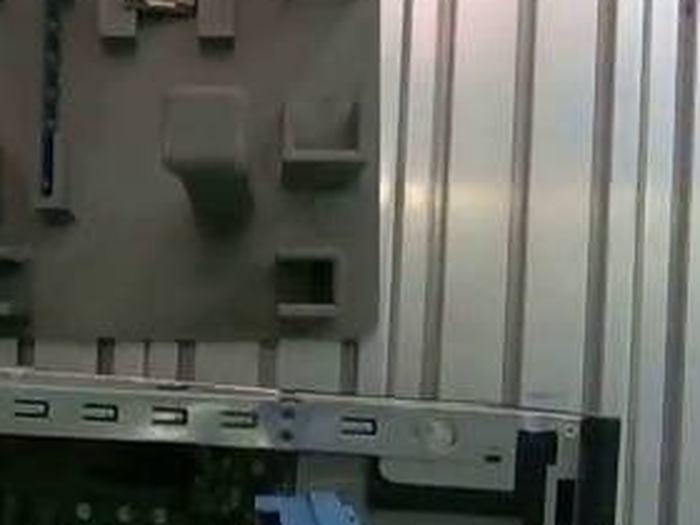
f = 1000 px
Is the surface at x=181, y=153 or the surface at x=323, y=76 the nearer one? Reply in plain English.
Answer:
The surface at x=181, y=153, it seems.
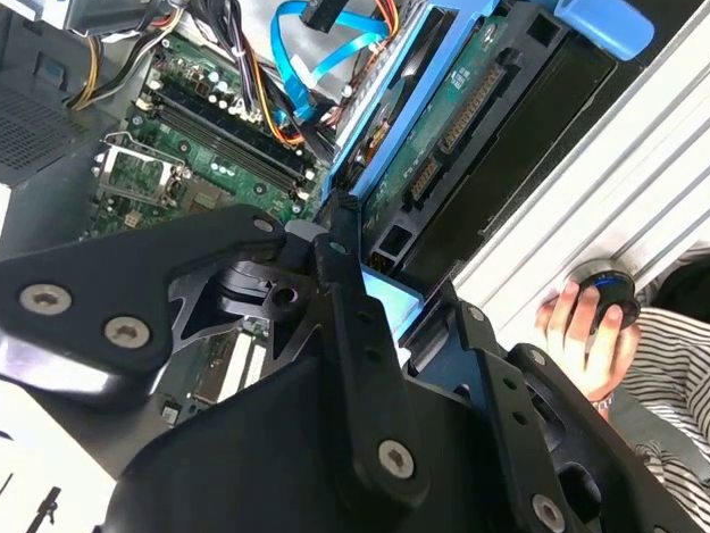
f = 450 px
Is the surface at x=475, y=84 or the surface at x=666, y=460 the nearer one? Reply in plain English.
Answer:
The surface at x=475, y=84, it seems.
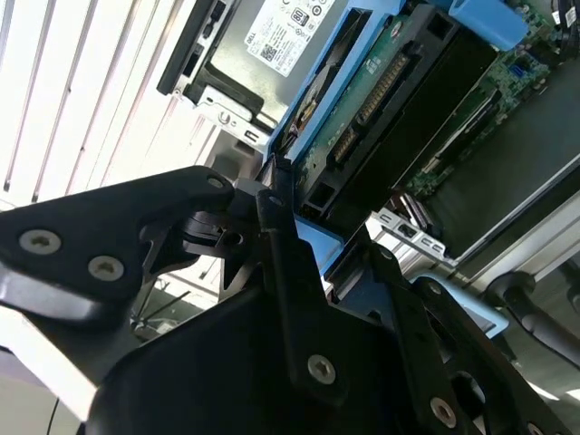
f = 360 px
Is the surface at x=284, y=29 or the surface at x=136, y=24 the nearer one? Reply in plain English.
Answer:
The surface at x=284, y=29, it seems.
